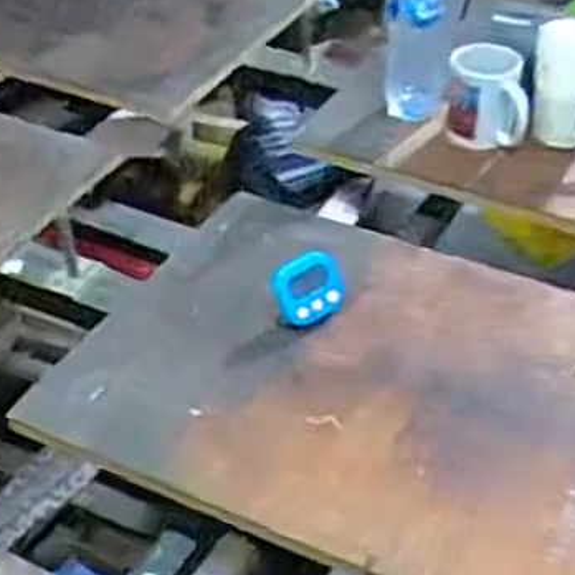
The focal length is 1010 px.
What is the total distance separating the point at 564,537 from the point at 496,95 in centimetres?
63.9

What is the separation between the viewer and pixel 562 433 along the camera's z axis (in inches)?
34.59

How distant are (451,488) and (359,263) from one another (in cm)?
28.6

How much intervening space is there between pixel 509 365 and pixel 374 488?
193 mm

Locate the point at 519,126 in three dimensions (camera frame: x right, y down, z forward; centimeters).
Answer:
(28.9, -19.9, 126.3)

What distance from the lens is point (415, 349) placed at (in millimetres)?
942

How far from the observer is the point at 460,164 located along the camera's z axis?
1.251 m

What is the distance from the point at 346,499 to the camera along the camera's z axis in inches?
32.25

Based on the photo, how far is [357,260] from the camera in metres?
1.030

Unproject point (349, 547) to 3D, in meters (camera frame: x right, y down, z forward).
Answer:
(0.049, 0.206, 0.783)

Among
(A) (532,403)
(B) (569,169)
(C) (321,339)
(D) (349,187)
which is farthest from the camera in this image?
(D) (349,187)

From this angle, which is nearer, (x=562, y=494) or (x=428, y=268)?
(x=562, y=494)

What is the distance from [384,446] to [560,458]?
153mm

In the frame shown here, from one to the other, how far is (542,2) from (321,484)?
1076 mm

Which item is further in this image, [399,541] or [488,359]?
[488,359]

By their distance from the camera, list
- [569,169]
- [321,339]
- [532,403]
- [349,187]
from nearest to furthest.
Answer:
[532,403] → [321,339] → [569,169] → [349,187]

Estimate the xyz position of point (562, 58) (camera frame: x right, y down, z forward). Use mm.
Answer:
(334, -276, 1239)

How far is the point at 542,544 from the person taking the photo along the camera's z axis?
0.779 m

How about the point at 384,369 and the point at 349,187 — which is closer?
the point at 384,369

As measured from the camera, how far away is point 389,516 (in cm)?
80.4

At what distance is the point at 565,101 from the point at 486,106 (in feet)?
0.348

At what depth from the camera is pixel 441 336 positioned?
95.8 cm

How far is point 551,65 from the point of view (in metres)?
1.240
